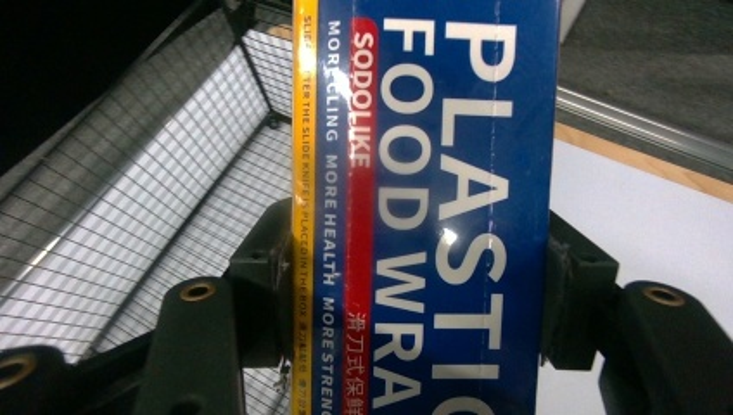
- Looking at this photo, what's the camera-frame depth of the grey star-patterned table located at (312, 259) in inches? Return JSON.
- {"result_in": null}
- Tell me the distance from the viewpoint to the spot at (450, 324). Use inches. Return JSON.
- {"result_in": 2.7}
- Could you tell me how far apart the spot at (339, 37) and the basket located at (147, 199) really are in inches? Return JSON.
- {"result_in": 16.1}
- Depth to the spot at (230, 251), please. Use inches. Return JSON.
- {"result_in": 14.8}
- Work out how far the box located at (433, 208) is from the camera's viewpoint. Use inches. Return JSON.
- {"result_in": 2.7}
